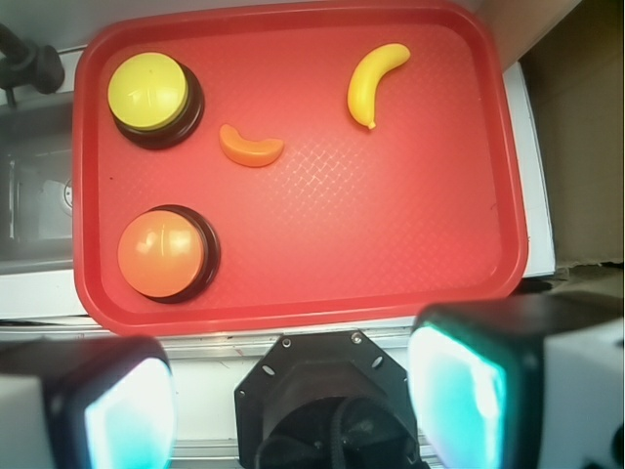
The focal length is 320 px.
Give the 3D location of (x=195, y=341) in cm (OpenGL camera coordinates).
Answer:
(-9.2, -9.3, -28.9)

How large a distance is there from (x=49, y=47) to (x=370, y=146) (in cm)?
33.1

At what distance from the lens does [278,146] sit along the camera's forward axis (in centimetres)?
28.6

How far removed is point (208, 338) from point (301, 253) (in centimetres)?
11.4

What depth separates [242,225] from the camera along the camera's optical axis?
0.29 metres

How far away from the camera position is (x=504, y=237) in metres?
0.29

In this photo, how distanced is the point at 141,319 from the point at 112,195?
11.6 centimetres

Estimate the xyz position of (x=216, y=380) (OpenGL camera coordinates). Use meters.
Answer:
(-0.074, -0.129, -0.291)

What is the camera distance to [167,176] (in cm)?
29.1

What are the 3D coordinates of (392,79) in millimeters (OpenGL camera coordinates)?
(90, 151, -299)

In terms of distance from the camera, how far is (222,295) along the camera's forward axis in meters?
0.28

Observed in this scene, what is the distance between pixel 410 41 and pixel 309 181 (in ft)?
0.56

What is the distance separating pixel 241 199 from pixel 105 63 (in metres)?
0.19

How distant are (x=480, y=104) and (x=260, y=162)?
21.9 centimetres

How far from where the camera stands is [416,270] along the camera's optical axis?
0.29 metres

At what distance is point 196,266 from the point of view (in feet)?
0.82

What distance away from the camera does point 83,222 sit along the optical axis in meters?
0.28

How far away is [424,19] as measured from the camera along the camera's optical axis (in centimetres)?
29.8
